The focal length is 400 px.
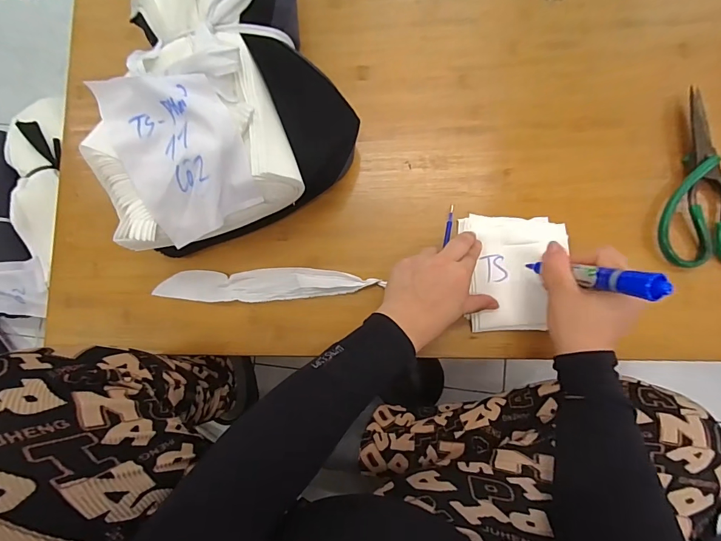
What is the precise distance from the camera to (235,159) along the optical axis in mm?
354

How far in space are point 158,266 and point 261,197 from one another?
0.181 m

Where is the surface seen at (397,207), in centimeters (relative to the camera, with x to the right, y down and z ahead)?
(3.9, -7.1, 46.1)

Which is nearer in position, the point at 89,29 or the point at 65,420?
the point at 65,420

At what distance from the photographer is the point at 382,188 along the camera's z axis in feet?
1.530

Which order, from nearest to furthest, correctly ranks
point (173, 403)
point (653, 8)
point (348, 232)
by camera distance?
point (173, 403) < point (348, 232) < point (653, 8)

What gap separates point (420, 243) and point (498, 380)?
0.315m

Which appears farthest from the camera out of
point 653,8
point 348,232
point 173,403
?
point 653,8

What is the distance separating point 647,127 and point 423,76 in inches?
9.83

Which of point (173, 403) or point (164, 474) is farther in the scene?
point (173, 403)

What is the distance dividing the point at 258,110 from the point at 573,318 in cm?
33.3

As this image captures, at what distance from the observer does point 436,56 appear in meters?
0.502

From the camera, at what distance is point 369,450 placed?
0.464 m

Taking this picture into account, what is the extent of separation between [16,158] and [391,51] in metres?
0.628

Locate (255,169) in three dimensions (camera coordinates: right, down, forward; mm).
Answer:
(-96, -91, 355)

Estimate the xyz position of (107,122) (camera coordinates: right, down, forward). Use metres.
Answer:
(-0.236, -0.137, 0.352)

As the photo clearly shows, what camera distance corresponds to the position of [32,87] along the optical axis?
0.716 m

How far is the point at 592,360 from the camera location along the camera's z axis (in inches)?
14.43

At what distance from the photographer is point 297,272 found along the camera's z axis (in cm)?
44.7

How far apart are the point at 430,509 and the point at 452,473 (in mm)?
42

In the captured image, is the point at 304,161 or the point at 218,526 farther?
the point at 304,161

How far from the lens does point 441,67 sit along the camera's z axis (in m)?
0.500

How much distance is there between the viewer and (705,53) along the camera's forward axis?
0.490m
